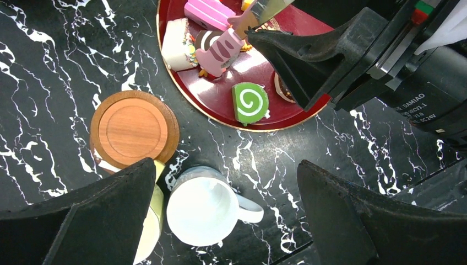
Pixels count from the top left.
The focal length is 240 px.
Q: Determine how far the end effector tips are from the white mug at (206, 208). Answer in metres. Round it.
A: About 0.17 metres
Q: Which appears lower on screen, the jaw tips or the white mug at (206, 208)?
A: The white mug at (206, 208)
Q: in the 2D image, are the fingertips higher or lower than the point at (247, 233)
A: Higher
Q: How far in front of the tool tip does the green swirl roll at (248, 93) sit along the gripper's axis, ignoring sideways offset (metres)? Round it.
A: About 0.18 metres
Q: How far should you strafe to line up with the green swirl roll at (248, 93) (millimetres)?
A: Right: 30 millimetres
